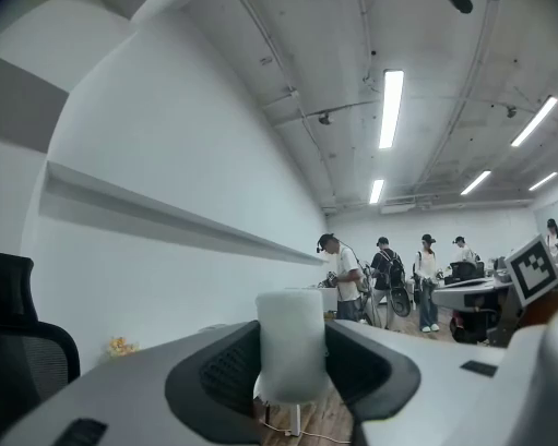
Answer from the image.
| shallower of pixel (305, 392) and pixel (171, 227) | pixel (305, 392) |
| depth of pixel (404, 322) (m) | 2.5 |
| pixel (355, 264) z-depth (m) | 1.6 |
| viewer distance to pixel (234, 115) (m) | 1.3 |
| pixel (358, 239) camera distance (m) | 4.7 |
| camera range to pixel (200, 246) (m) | 1.0 |
